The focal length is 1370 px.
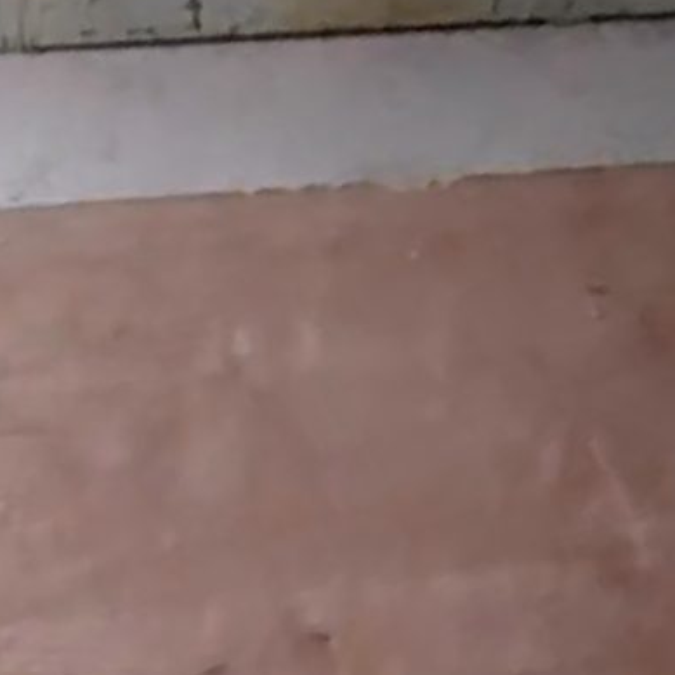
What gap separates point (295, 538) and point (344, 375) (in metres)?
0.135

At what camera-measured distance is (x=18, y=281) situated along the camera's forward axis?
91.0 centimetres

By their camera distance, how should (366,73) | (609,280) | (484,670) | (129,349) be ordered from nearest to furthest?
(484,670), (129,349), (609,280), (366,73)

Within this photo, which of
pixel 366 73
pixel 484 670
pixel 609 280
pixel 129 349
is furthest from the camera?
pixel 366 73

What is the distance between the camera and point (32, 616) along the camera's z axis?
2.557ft

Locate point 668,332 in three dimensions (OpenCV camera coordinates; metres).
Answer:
(0.227, -0.005, 0.979)

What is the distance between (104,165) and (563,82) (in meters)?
0.740

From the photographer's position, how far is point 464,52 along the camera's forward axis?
2.160 meters

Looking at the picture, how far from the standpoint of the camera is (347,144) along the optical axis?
2228 millimetres

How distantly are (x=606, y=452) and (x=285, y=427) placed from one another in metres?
0.208

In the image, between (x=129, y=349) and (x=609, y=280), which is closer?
(x=129, y=349)

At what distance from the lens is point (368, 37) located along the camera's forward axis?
83.96 inches

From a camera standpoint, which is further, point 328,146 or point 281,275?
point 328,146

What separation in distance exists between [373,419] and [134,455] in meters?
0.163

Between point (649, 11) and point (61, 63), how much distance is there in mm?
921

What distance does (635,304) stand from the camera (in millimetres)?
983

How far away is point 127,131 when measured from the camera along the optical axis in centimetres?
213.0

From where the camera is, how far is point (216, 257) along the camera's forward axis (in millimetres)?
952

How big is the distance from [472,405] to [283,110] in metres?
1.325

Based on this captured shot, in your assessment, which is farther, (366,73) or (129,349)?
(366,73)

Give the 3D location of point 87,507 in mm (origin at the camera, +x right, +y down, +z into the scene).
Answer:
(-151, 103, 823)

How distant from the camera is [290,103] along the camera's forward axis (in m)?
2.184

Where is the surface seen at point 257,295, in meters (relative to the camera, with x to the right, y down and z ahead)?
(-0.055, -0.029, 0.940)
